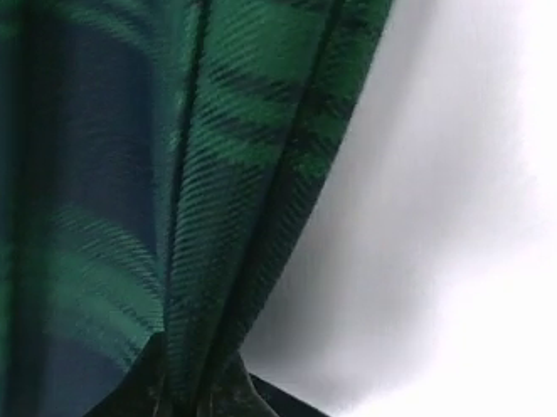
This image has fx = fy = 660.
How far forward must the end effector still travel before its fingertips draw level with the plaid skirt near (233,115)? 0.006 m
